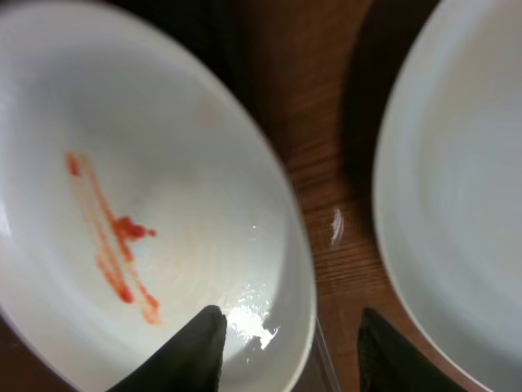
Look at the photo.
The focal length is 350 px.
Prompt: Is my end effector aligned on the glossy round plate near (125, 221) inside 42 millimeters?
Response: no

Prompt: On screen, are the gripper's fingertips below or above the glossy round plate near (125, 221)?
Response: below

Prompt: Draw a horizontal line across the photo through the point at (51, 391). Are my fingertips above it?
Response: yes

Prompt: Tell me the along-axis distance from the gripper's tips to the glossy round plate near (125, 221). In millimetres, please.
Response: 75

